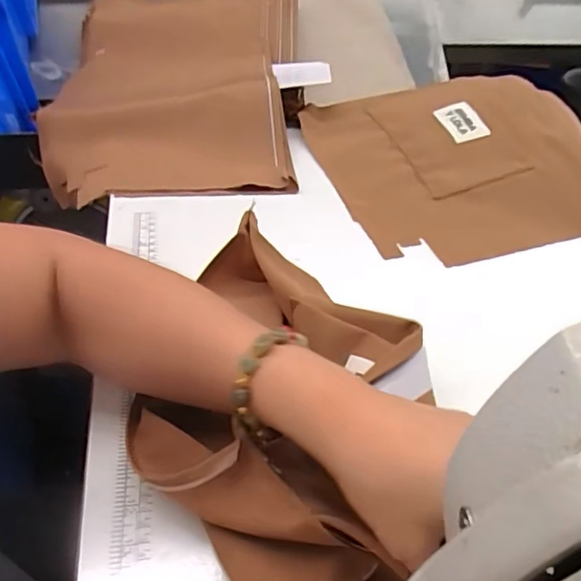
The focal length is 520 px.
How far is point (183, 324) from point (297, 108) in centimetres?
41.4

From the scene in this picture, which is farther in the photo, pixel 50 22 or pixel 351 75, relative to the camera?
pixel 351 75

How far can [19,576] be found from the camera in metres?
0.34

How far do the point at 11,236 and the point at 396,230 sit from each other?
0.34 meters

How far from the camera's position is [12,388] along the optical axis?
3.288ft

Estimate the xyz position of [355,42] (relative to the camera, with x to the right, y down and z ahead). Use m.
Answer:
(0.100, -0.370, 0.891)

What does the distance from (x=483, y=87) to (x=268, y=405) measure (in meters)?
0.54

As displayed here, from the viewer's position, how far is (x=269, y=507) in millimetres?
261

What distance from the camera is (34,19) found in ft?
2.57

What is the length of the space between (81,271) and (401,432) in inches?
8.29

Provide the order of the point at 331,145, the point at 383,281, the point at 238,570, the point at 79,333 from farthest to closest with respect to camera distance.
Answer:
the point at 331,145 → the point at 383,281 → the point at 79,333 → the point at 238,570

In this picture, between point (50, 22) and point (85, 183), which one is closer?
point (85, 183)

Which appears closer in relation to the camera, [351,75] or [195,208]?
[195,208]

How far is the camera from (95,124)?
0.61m

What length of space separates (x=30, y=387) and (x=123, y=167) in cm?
64.3

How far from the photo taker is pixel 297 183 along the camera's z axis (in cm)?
55.9

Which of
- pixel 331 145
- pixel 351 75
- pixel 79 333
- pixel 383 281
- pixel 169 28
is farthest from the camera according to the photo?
pixel 351 75

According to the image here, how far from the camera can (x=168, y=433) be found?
317 millimetres

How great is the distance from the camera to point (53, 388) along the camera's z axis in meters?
1.02

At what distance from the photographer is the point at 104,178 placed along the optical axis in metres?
0.57

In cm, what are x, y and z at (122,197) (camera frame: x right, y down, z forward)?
(-16.5, -8.5, 52.9)

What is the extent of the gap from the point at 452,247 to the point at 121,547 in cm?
39.0

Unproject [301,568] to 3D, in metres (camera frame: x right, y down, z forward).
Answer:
(0.006, 0.153, 0.260)
